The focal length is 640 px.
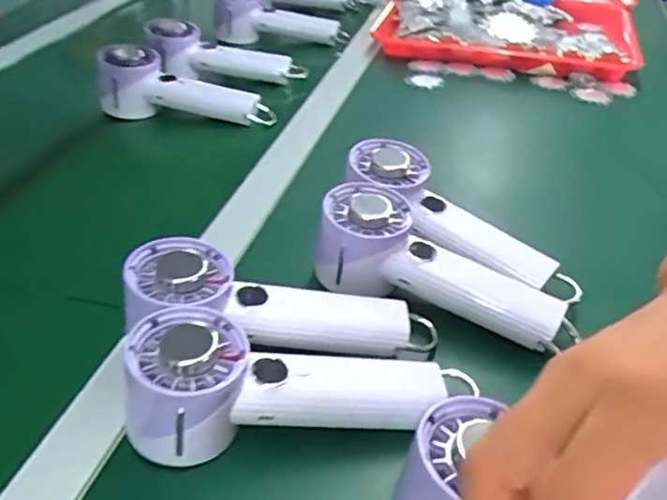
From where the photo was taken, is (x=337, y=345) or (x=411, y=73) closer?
(x=337, y=345)

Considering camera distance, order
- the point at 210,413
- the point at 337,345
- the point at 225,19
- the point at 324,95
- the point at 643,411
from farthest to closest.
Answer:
the point at 225,19 > the point at 324,95 > the point at 337,345 > the point at 210,413 > the point at 643,411

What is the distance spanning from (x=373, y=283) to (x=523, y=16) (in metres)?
0.560

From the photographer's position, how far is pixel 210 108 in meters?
0.691

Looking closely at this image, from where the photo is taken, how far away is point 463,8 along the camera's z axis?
2.774ft

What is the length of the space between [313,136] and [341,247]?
0.914ft

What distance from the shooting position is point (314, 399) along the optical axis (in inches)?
13.87

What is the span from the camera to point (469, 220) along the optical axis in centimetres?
48.5

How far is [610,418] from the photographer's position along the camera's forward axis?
0.193m

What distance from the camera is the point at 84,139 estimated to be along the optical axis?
0.645 metres

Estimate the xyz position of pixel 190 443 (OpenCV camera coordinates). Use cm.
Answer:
(-7.5, 10.2, 33.5)

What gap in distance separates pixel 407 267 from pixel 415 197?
75mm

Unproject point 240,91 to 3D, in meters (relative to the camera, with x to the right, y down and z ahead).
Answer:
(-0.101, -0.171, 0.687)

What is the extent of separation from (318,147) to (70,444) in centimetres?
36.7

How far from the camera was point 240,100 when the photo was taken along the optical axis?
2.261 feet

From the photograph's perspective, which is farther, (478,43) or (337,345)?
(478,43)

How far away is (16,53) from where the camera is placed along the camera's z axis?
806 millimetres

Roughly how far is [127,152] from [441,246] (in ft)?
1.235

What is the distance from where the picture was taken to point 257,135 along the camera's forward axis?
0.695m

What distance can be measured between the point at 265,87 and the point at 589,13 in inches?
20.60

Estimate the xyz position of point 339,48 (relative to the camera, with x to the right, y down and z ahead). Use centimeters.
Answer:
(0.8, -28.2, 88.8)

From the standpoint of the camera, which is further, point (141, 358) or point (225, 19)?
point (225, 19)

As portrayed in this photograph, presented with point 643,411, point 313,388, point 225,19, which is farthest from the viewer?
point 225,19
